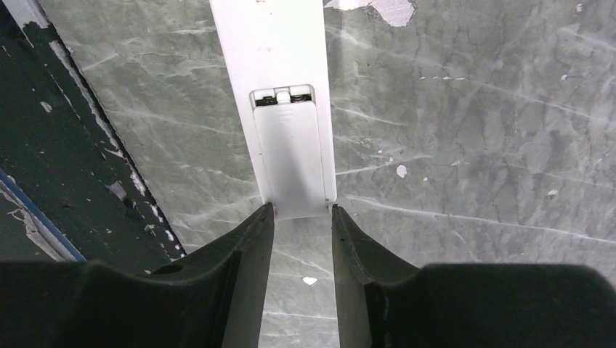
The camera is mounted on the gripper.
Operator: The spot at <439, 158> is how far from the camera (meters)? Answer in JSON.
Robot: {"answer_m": 0.163}
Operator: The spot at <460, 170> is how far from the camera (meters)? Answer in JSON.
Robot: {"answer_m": 0.168}
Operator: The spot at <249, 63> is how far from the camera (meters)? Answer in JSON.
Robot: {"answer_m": 0.108}
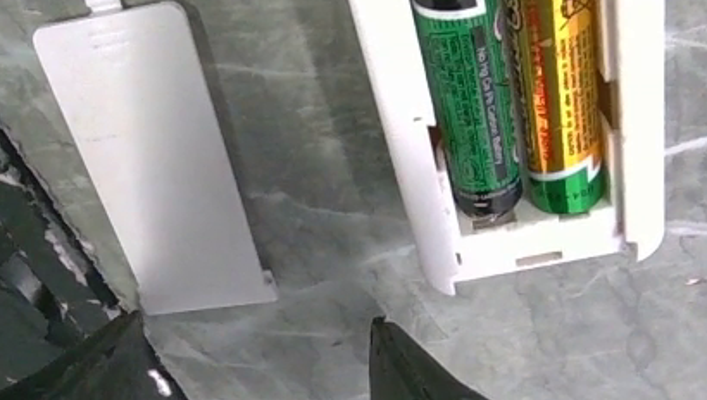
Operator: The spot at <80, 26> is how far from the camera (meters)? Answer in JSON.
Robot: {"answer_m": 0.109}
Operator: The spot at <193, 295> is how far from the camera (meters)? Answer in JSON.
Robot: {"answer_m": 0.146}
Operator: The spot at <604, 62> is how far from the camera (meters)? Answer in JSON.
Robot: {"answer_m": 0.097}
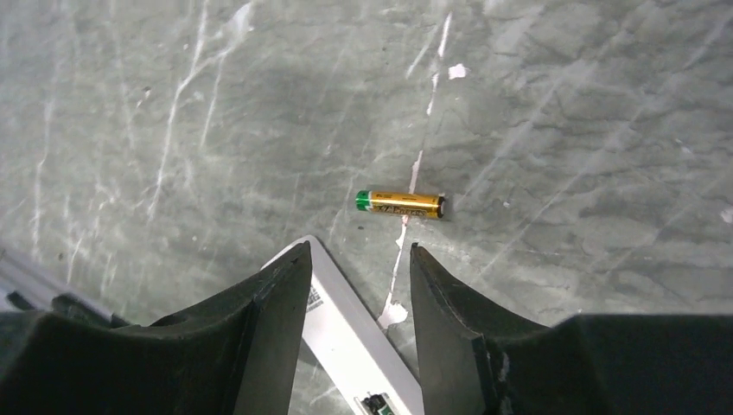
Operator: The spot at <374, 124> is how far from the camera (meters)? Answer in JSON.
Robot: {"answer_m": 0.181}
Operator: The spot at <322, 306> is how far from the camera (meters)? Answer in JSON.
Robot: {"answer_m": 0.197}
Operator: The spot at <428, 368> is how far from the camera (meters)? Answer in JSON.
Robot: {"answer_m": 0.094}
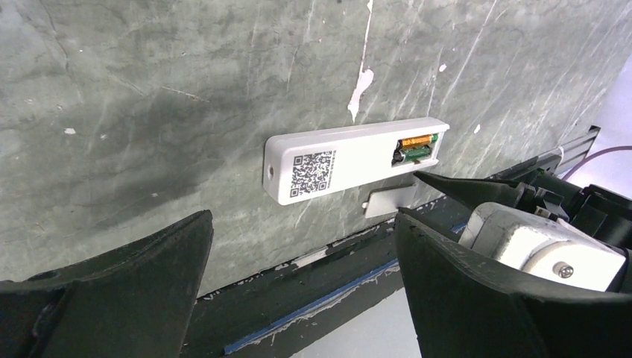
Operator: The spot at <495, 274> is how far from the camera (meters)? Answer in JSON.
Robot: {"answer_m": 0.078}
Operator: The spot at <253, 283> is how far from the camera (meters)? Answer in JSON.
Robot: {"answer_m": 0.226}
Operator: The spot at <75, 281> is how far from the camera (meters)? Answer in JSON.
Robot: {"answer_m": 0.069}
